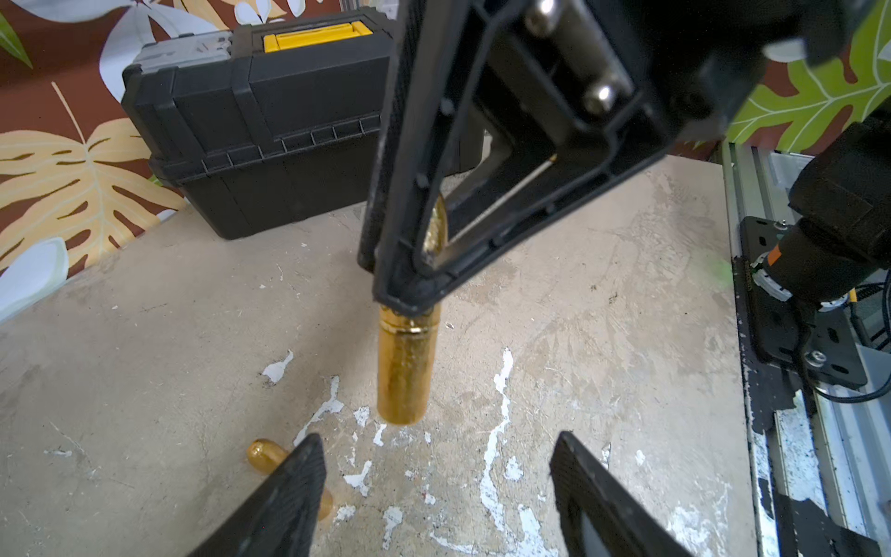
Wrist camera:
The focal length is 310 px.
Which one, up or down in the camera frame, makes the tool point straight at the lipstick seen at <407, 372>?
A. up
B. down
A
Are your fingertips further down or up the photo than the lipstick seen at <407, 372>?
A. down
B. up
A
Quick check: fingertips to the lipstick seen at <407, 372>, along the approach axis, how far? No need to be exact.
12 millimeters
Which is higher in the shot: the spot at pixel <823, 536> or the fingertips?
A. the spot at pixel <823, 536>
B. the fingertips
B
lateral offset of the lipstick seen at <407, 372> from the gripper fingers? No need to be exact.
Left 11 millimeters
